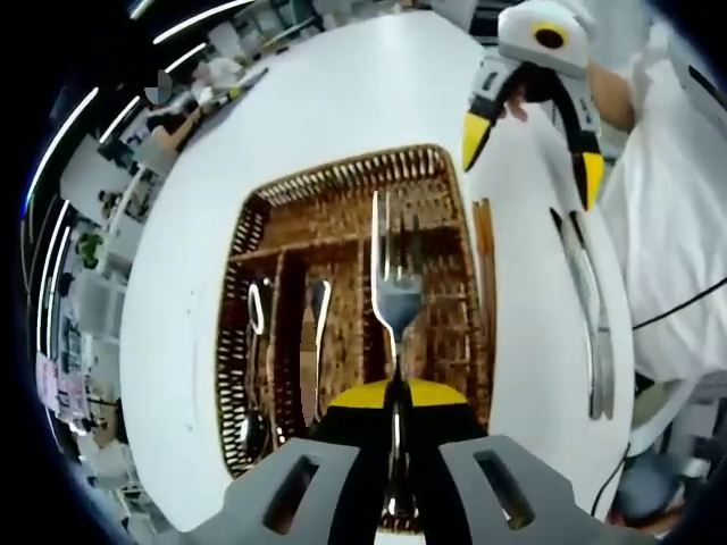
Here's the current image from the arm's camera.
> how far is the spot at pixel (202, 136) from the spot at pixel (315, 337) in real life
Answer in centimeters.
90.8 cm
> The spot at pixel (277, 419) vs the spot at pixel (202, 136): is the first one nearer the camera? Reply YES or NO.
YES
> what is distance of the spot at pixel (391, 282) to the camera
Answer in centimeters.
13.3 cm
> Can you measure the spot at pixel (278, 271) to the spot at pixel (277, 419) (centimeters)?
14.2 cm
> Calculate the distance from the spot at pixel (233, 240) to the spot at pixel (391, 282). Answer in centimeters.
22.8 cm
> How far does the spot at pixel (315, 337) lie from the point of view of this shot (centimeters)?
21.7 cm
